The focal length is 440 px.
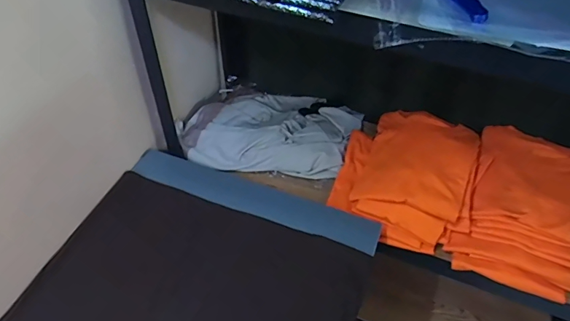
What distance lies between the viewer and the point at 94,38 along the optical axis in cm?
72.9

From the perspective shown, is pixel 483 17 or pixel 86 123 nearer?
pixel 483 17

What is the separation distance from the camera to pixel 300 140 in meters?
0.976

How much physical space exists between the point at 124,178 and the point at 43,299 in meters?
0.252

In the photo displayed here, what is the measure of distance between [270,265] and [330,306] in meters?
0.132

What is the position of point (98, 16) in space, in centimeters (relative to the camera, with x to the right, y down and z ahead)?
(-31.1, -24.0, 71.3)

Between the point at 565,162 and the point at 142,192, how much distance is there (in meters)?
0.807

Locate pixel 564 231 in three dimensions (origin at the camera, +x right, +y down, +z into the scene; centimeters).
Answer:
(46.5, 11.7, 74.8)

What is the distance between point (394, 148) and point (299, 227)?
281 millimetres

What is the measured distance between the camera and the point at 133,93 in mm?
838

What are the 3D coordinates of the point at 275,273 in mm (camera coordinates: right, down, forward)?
(-19, 209, 821)

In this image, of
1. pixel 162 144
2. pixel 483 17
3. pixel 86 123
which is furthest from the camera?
pixel 162 144

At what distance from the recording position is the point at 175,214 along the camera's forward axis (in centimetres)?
83.1

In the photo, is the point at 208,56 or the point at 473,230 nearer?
the point at 473,230

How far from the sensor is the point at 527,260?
2.535ft

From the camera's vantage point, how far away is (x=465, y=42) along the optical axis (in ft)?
1.537

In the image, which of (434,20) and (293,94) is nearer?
(434,20)

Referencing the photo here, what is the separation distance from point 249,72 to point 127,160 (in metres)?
0.415

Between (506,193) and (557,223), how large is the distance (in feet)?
0.301

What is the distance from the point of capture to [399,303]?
1.167 meters

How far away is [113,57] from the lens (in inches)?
30.33

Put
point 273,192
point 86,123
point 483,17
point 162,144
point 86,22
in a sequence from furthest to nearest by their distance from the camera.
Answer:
point 162,144, point 273,192, point 86,123, point 86,22, point 483,17

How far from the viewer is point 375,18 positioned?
51.4 cm
